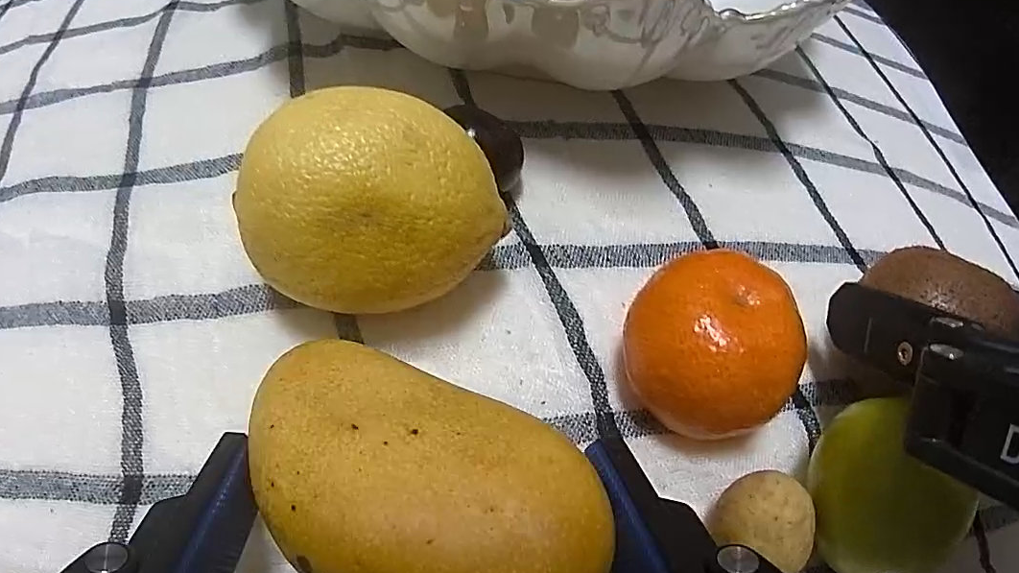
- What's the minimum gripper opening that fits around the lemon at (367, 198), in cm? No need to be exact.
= 6
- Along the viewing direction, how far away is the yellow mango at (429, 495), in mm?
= 90
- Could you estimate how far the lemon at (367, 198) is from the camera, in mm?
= 117
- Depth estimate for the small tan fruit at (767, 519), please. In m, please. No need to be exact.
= 0.10
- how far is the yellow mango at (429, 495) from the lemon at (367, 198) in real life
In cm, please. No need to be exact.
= 6
